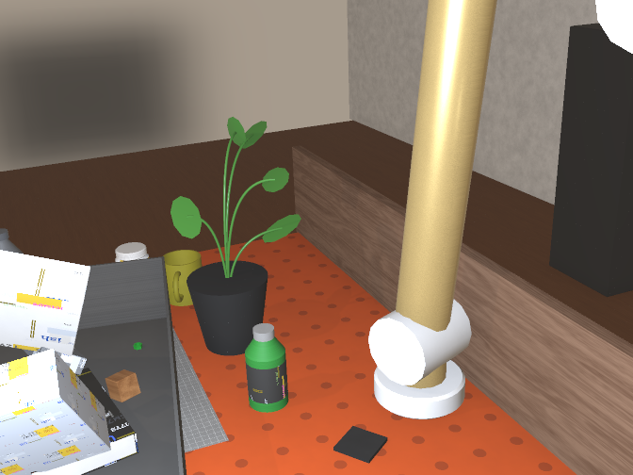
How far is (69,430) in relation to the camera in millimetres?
844

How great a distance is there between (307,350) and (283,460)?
0.900 feet

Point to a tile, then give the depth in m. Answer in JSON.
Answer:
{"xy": [361, 444], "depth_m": 0.980}

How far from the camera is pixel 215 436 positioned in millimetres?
1013

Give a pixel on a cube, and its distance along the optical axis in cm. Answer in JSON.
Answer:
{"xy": [122, 385], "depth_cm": 102.5}

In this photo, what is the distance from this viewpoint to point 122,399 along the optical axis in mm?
1026

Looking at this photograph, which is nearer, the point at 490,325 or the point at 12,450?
the point at 12,450

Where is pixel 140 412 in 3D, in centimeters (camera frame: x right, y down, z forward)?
(-25.3, 25.1, 106.6)

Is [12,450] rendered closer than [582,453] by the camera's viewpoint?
Yes

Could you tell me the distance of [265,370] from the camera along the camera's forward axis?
103.4cm

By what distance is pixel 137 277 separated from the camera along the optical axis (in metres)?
1.291

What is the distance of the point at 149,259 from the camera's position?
128.3 cm

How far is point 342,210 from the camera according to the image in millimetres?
1439

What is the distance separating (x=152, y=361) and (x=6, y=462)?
13.89 inches

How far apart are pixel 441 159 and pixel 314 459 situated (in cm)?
41.5

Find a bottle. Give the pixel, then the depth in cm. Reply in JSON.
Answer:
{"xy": [266, 370], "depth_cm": 103.5}

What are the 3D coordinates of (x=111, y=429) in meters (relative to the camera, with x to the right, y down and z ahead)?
(-0.271, 0.253, 0.978)

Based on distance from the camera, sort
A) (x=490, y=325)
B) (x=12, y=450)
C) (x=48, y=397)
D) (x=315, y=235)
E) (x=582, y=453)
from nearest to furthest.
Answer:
(x=48, y=397)
(x=12, y=450)
(x=582, y=453)
(x=490, y=325)
(x=315, y=235)

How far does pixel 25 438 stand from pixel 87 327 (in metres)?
0.486

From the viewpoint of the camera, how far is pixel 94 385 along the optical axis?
1075mm
